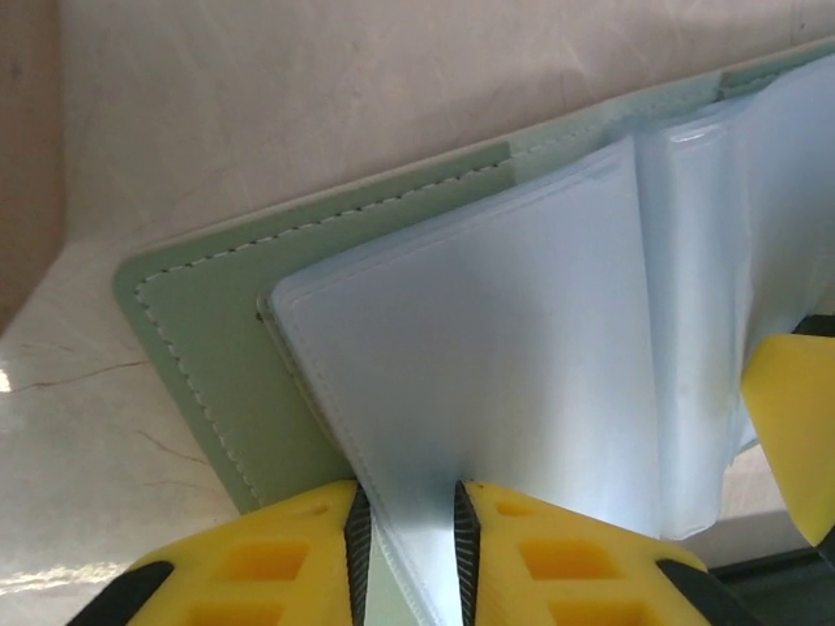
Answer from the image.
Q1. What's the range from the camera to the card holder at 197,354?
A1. 75 millimeters

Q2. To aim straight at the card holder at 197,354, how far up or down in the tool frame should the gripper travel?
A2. up 34 millimeters

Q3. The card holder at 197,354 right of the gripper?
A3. no

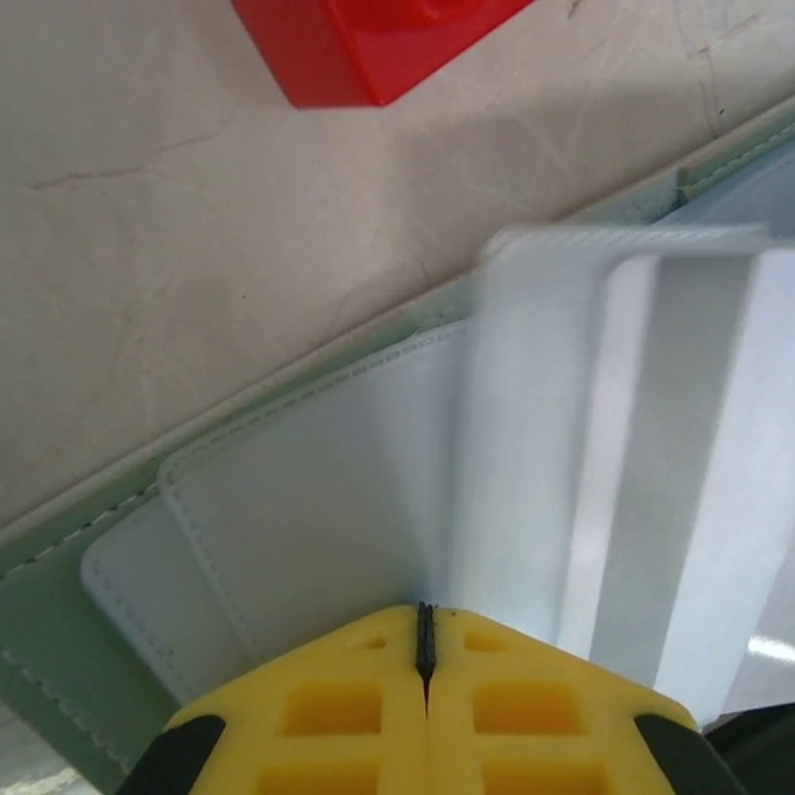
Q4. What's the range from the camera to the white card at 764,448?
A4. 89 millimeters

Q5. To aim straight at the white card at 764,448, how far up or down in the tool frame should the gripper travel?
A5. up 27 millimeters

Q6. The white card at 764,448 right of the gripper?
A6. yes

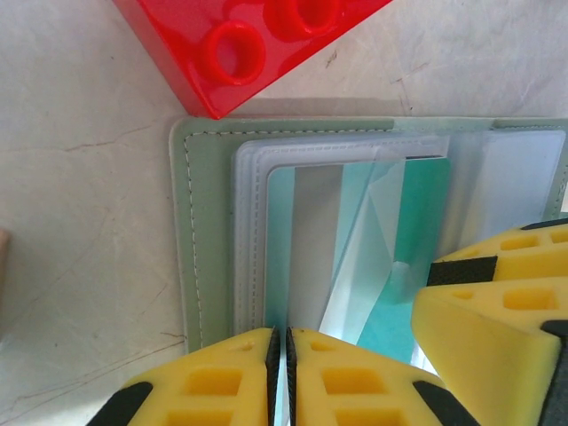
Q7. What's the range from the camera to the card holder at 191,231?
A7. 84 millimeters

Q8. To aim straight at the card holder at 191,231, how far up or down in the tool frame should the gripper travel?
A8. up 32 millimeters

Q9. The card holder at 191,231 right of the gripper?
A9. no

